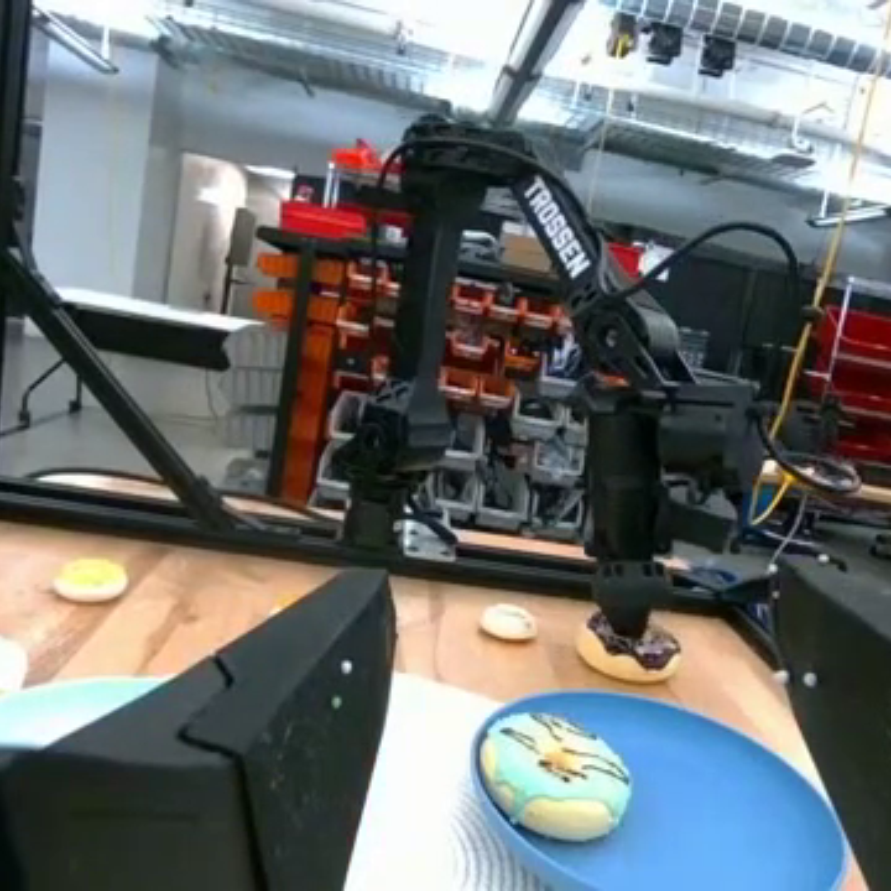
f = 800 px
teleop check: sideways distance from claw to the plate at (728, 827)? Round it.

Right: 11 cm

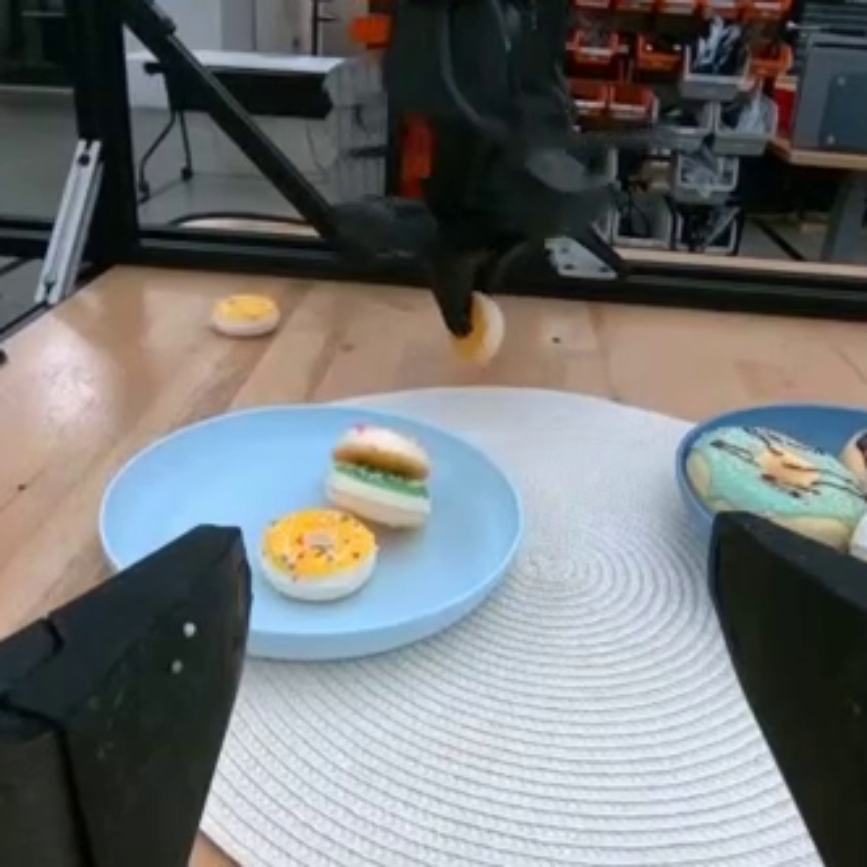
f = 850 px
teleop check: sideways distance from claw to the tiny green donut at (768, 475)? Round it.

Right: 15 cm

